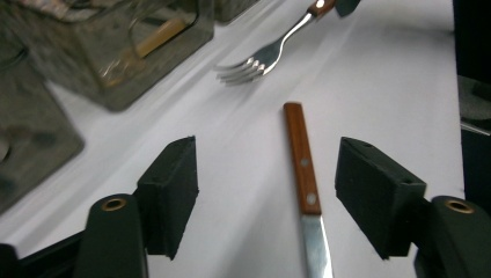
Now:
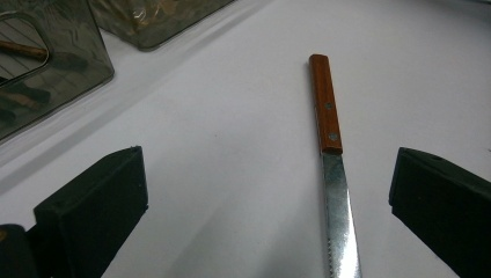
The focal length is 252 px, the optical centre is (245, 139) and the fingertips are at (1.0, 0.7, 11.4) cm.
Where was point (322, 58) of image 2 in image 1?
[296, 107]
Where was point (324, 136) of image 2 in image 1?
[303, 198]
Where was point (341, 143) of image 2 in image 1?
[319, 203]
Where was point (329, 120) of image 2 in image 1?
[306, 179]
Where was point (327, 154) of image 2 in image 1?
[307, 218]
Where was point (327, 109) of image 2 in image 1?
[303, 167]
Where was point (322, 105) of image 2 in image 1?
[299, 162]
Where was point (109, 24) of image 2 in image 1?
[75, 86]
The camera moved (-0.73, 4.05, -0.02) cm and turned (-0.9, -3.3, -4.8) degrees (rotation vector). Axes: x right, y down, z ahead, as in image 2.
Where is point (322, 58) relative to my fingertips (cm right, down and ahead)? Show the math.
Same point in image 1: (296, 107)
Lens distortion: small
With the camera's turn undone = (296, 107) rotated by (0.9, 3.3, 4.8) degrees = (314, 108)
Disparity in y = 108 - 58 = 50 px
Pixels from centre = 108 - 139 = -31 px
Depth = (focal length · move down - pixels from centre · move ahead) / disparity = (252 · 4.05 - (-31) · (-0.02)) / 50 = (1020.6 - 0.62) / 50 = 1019.98 / 50 = 20.4 cm
Right of the camera = (x - centre x) · depth / focal length = (322 - 245) · 20.4 / 252 = 6.2 cm
Down from the camera = (y - centre y) · depth / focal length = (58 - 139) · 20.4 / 252 = -6.6 cm
Offset = (right, down, depth) - fingertips = (6.2, -6.6, 20.4) - (1.0, 0.7, 11.4) = (5.2, -7.3, 9.0) cm
Between the fingers? no
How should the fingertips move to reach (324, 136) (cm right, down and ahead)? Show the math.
Same point in image 1: (303, 198)
Lens distortion: small
With the camera's turn undone = (303, 198) rotated by (0.9, 3.3, 4.8) degrees = (313, 200)
Disparity in y = 200 - 136 = 64 px
Pixels from centre = 200 - 139 = 61 px
Depth = (focal length · move down - pixels from centre · move ahead) / disparity = (252 · 4.05 - 61 · (-0.02)) / 64 = (1020.6 - (-1.22)) / 64 = 1021.82 / 64 = 16.0 cm
Right of the camera = (x - centre x) · depth / focal length = (324 - 245) · 16.0 / 252 = 5.0 cm
Down from the camera = (y - centre y) · depth / focal length = (136 - 139) · 16.0 / 252 = -0.2 cm
Offset = (right, down, depth) - fingertips = (5.0, -0.2, 16.0) - (1.0, 0.7, 11.4) = (4.0, -0.9, 4.6) cm
Between the fingers? no
